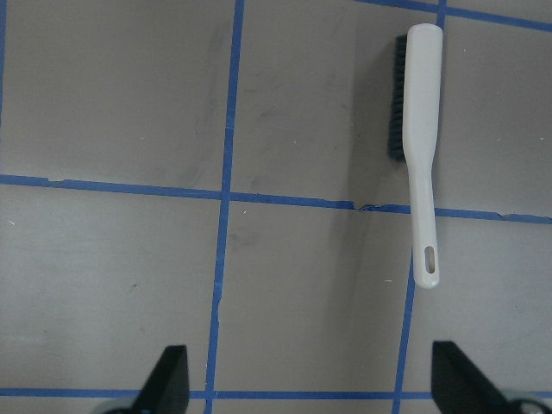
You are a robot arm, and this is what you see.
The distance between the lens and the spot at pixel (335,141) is 46.6 cm.
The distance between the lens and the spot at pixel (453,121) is 48.3 cm.
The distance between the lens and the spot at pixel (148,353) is 46.2 cm.
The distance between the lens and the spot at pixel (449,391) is 13.0 cm.
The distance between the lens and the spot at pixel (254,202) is 46.1 cm.
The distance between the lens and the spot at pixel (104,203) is 43.9 cm.
